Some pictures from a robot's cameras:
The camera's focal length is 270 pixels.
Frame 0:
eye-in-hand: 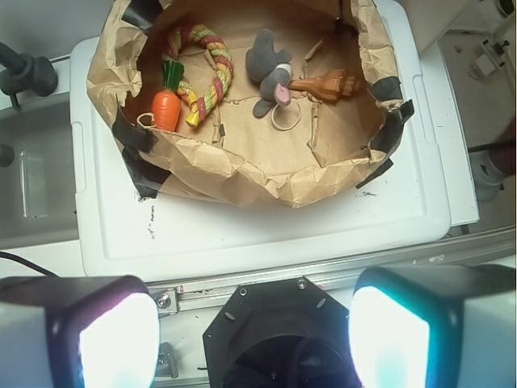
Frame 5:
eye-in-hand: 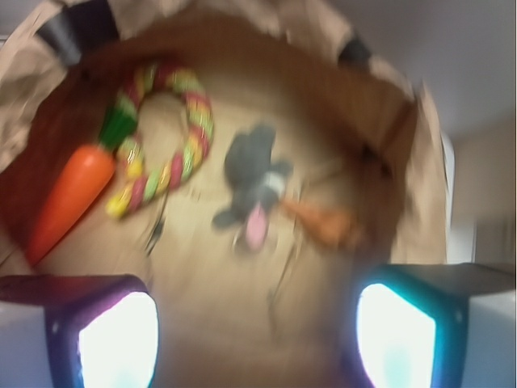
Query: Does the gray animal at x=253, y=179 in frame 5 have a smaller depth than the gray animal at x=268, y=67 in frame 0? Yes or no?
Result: yes
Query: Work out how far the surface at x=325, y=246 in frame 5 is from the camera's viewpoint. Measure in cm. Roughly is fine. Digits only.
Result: 21
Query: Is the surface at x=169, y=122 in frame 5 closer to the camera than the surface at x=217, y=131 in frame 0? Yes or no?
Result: yes
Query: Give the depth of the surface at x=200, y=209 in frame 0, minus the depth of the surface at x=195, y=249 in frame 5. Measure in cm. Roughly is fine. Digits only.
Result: 10
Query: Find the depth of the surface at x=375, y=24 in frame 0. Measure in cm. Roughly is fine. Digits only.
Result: 20
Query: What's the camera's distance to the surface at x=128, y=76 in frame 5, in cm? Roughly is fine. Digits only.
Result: 20
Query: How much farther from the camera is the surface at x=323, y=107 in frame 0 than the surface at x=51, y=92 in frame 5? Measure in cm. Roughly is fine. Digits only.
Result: 17
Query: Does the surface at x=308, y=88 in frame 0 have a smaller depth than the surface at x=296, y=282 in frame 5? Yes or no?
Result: no
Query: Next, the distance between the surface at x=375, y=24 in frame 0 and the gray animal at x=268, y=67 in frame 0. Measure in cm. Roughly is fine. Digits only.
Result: 11
